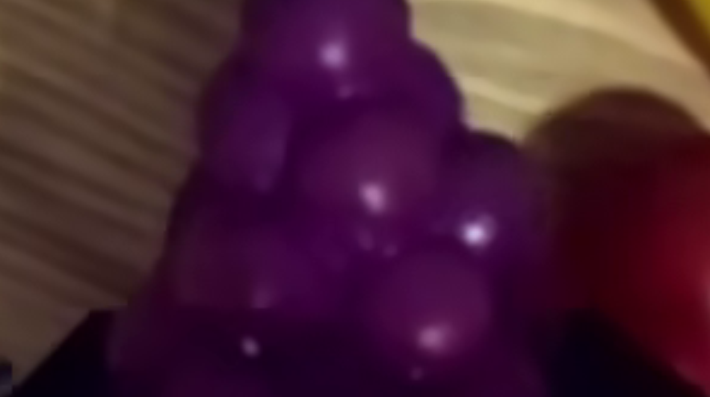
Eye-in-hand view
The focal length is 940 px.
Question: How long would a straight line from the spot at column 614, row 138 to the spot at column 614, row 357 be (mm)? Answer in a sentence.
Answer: Measured in 3D, the distance from the spot at column 614, row 138 to the spot at column 614, row 357 is 70 millimeters.

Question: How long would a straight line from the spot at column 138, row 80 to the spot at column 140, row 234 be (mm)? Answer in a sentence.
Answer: Measured in 3D, the distance from the spot at column 138, row 80 to the spot at column 140, row 234 is 29 millimeters.

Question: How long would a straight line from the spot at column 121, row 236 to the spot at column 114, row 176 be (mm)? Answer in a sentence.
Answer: Measured in 3D, the distance from the spot at column 121, row 236 to the spot at column 114, row 176 is 12 millimeters.

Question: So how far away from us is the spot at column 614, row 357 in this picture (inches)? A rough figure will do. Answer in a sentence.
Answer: Measured from the camera, the spot at column 614, row 357 is 5 inches away.

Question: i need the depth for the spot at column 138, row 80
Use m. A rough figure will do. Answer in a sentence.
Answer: The estimated depth of the spot at column 138, row 80 from the camera is 0.15 meters.

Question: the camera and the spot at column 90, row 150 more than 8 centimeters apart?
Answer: Yes.

